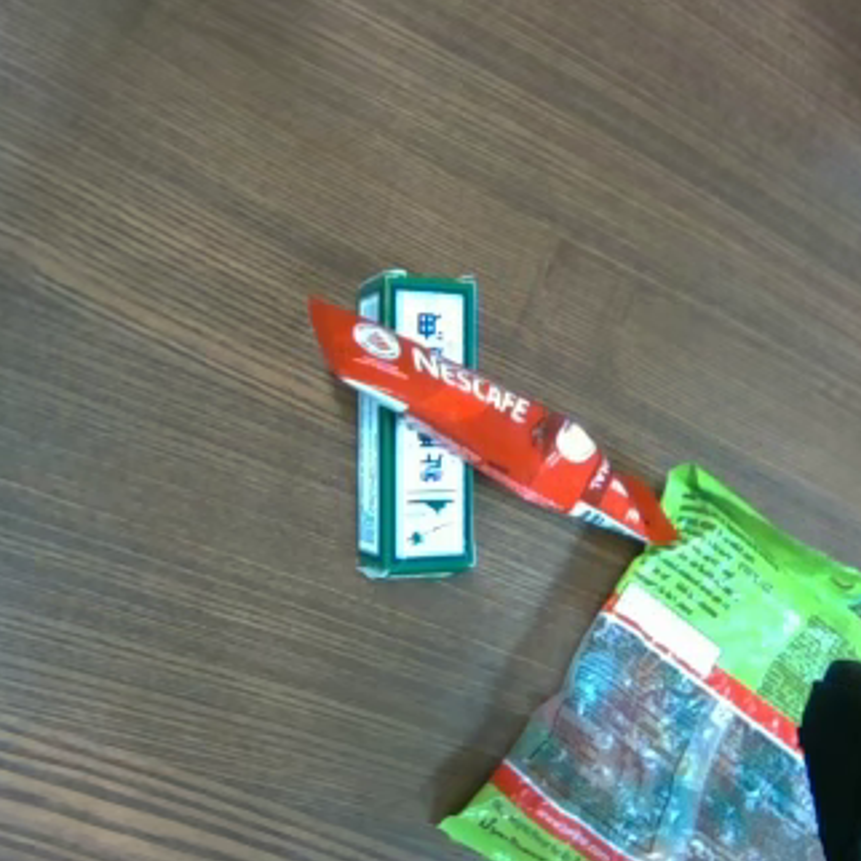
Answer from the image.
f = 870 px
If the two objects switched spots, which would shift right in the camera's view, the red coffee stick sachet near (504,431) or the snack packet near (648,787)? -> The red coffee stick sachet
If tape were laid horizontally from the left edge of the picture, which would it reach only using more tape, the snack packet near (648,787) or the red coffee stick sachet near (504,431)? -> The snack packet
